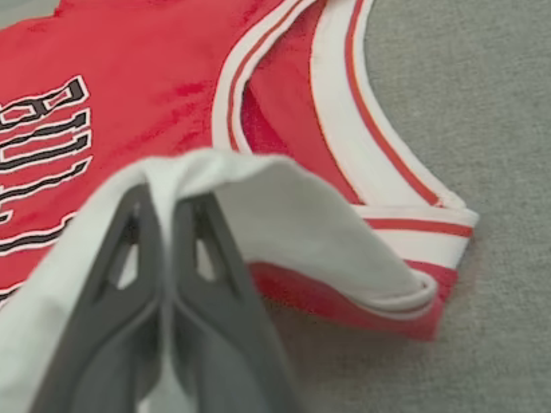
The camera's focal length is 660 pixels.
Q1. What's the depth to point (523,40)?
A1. 26.6 centimeters

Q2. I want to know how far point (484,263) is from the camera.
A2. 21.8 centimeters

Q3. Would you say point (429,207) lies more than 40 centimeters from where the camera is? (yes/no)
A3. no

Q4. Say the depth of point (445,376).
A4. 20.2 centimeters

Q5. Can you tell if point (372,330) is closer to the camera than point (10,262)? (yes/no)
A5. yes

